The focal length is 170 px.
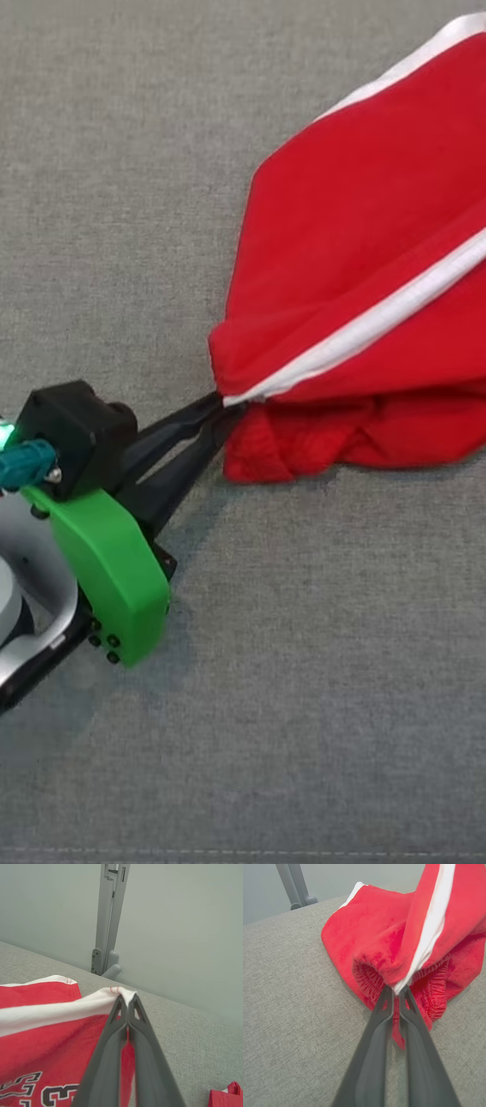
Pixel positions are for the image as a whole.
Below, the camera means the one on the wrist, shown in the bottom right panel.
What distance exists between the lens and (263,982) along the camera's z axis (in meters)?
0.198

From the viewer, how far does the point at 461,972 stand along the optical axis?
0.142m

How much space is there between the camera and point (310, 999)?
17.9 centimetres

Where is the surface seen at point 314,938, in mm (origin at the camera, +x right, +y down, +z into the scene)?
(-69, -65, 241)

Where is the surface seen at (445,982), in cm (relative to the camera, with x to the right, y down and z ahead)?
(6.9, -0.3, 13.3)

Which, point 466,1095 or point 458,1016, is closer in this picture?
point 466,1095

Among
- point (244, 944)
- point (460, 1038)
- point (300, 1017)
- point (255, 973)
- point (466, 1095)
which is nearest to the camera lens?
point (466, 1095)

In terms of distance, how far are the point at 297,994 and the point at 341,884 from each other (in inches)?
23.49

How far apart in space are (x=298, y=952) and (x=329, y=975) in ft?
0.202

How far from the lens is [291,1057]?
0.481 ft

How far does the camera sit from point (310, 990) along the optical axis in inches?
7.30

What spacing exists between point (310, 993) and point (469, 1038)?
16.6 cm

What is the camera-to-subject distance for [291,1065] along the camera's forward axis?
0.143 meters

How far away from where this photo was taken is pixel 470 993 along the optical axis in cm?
17.1

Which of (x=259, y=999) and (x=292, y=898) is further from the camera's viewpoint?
(x=292, y=898)

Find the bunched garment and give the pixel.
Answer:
[384,937]

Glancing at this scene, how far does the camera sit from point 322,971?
0.201 meters

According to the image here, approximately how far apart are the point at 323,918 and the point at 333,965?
0.117 m
